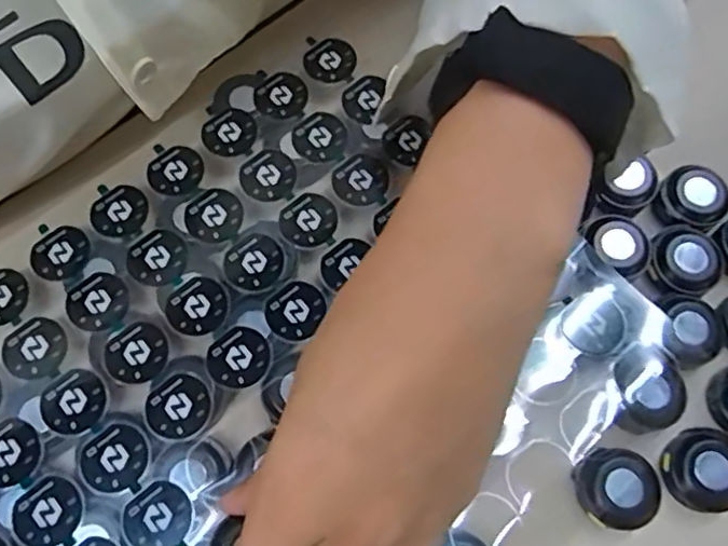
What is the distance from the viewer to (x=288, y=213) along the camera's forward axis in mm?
272

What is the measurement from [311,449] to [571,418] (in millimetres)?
117

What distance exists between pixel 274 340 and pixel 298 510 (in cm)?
9.1

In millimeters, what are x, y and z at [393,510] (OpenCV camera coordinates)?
(8, 65, 175)

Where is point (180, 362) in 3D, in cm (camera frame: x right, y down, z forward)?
(-7.2, 3.5, 25.1)

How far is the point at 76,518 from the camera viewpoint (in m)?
0.232

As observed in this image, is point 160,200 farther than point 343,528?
Yes

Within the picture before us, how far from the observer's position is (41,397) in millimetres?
244

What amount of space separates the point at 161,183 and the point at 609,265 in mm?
192

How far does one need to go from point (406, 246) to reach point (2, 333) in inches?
7.16

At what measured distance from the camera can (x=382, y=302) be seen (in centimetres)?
17.9

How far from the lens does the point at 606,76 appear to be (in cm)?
18.9

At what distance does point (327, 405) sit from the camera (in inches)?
6.85

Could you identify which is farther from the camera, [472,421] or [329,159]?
[329,159]

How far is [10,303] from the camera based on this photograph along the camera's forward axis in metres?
0.255

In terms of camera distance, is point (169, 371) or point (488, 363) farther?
point (169, 371)

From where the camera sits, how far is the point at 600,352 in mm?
255

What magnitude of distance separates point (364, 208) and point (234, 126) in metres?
0.069

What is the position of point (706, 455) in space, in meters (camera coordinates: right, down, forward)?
(0.131, 0.070, 0.246)

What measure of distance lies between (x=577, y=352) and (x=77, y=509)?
0.198m

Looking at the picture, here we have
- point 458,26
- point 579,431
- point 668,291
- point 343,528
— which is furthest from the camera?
point 668,291

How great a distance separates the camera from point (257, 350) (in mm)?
252

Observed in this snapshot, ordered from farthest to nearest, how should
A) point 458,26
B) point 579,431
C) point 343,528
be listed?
point 579,431, point 458,26, point 343,528
